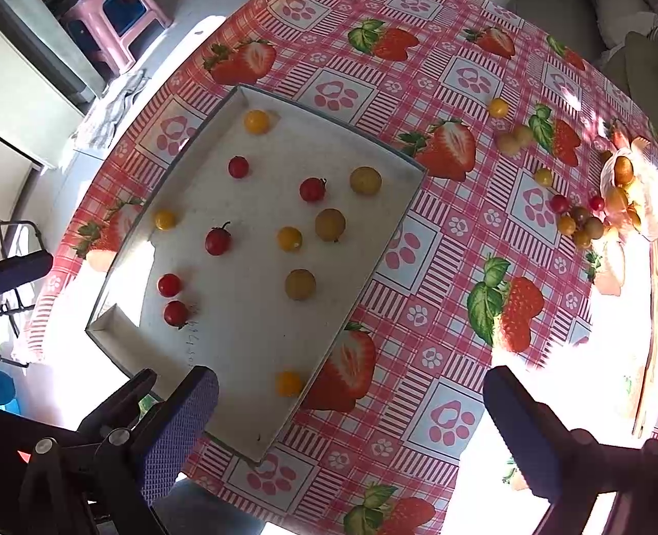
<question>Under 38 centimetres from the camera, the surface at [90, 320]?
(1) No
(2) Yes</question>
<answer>2</answer>
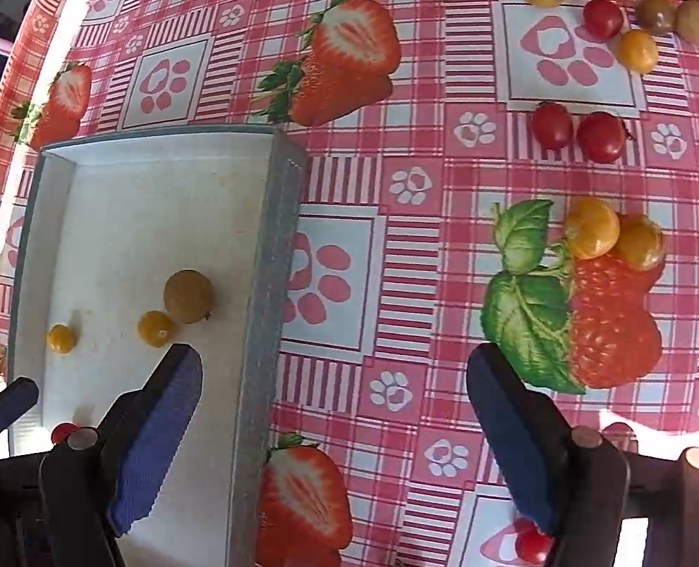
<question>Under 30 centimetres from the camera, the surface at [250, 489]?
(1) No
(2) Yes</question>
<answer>2</answer>
